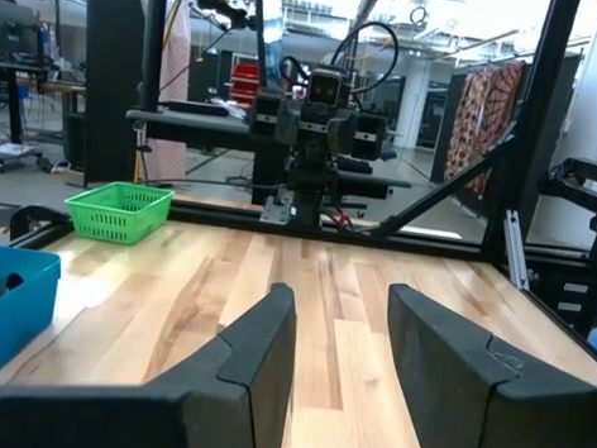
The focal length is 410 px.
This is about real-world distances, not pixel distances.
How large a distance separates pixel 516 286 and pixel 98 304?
2.038 feet

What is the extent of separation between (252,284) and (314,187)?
25.5cm

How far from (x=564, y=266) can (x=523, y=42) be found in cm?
459.6

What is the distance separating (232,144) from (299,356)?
0.794 m

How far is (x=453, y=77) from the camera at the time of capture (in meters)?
4.605

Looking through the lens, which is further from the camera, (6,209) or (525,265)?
(6,209)

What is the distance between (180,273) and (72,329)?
16.4 centimetres

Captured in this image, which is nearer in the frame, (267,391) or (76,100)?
(267,391)

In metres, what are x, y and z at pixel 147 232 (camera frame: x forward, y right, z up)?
(0.659, -0.242, -0.013)

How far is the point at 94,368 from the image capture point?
35.5cm

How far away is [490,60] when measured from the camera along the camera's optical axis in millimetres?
4528

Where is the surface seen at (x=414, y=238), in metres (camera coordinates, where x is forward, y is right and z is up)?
(0.785, 0.223, -0.028)

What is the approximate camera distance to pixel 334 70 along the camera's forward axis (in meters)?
0.593

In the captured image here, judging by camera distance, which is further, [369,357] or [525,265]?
[525,265]

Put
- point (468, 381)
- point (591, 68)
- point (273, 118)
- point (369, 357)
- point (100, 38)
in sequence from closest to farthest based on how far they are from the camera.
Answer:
point (468, 381) < point (369, 357) < point (273, 118) < point (100, 38) < point (591, 68)

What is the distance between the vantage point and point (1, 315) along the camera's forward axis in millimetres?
326

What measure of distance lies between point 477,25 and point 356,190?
4.240 metres

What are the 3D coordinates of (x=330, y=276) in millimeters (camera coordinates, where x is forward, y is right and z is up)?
(612, 48, -79)

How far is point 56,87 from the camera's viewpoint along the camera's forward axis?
4.204 meters

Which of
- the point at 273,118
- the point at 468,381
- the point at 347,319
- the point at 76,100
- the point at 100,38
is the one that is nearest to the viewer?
the point at 468,381

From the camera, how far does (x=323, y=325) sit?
1.554ft

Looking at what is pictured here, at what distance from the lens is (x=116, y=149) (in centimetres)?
328.8

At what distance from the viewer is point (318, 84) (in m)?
0.585
